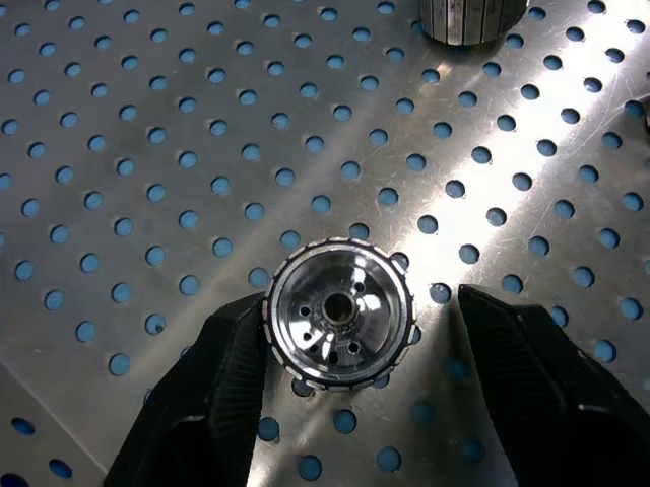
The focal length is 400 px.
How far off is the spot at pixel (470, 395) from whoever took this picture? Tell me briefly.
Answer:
Roughly 10.4 centimetres from the viewpoint.
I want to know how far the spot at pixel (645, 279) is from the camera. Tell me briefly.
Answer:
Depth: 11.2 centimetres.
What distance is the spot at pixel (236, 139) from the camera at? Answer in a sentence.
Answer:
It's roughly 13.4 centimetres from the lens.
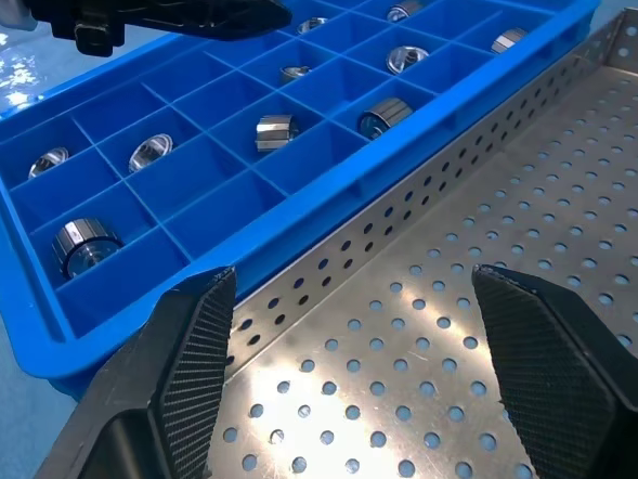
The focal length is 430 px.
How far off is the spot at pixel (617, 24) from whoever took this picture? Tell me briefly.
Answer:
Roughly 31.1 centimetres from the viewpoint.
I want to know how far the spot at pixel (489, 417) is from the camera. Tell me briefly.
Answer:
Depth: 18.2 centimetres.
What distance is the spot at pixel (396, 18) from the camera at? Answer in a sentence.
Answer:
It's roughly 36.8 centimetres from the lens.
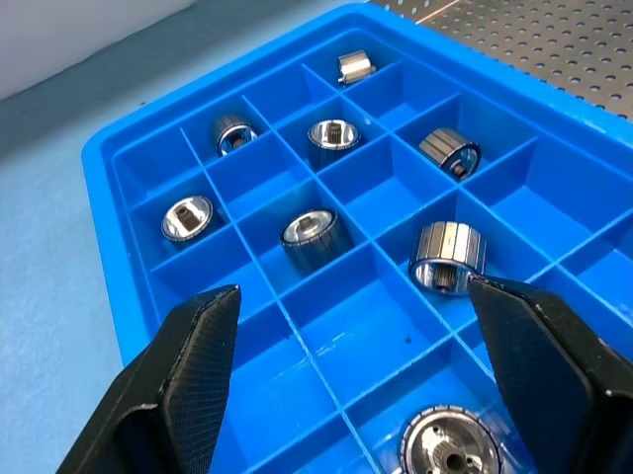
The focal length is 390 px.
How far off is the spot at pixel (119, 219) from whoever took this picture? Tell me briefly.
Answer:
Roughly 20.1 centimetres from the viewpoint.
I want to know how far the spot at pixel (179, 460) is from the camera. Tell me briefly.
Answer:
Depth: 6.4 centimetres.
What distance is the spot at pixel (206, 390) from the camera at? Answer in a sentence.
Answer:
It's roughly 7.6 centimetres from the lens.
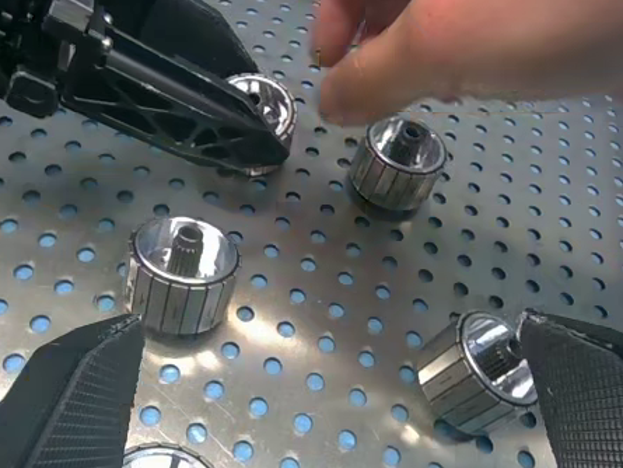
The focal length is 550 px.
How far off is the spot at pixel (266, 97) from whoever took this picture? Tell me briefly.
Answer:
Roughly 22.7 centimetres from the viewpoint.
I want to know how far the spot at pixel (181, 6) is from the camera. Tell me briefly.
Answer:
Depth: 21.0 centimetres.
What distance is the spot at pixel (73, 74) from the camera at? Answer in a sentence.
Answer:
It's roughly 16.1 centimetres from the lens.
